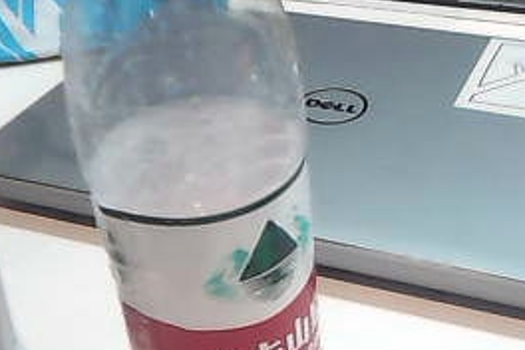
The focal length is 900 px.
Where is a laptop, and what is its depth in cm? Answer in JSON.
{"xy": [472, 160], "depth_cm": 44.0}
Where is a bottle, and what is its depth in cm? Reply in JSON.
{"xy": [179, 60], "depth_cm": 21.3}
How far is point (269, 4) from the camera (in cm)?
22.2
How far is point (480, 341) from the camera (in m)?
0.370
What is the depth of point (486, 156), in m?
0.443
